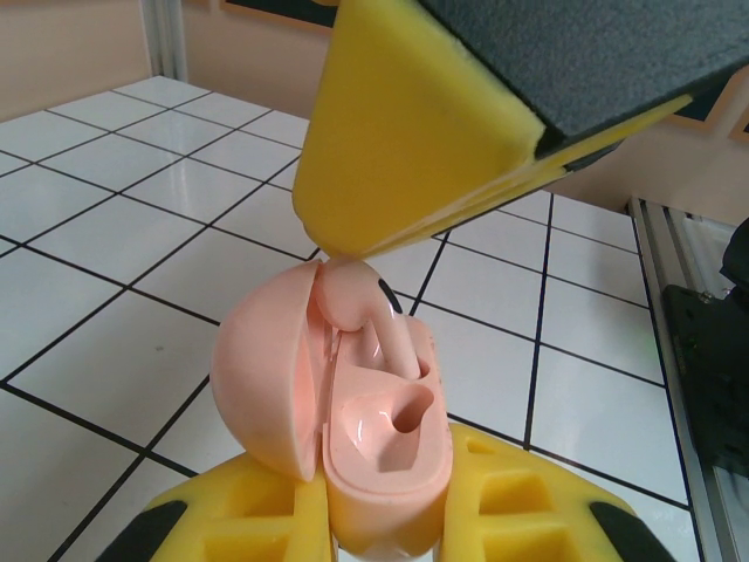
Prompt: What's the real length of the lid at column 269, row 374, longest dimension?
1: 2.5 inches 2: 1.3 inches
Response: 2

